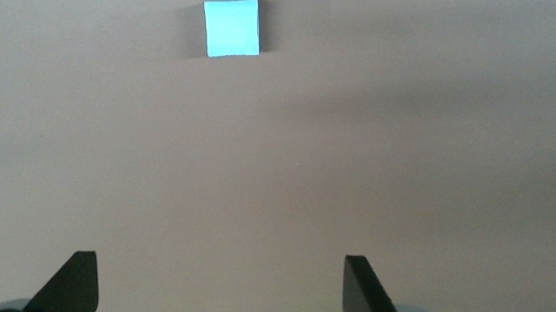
1. What distance along the pointing axis separates the jaws from the blue block at (x=230, y=19)? Measure in centimeters. Reply in plain English.
Still 31.0cm.
2. I'm the arm. In my wrist camera, how far is the blue block at (x=230, y=19) above or below where I'm pointing? Measure in centimeters. Reply in plain English.
It's 14.7cm up.
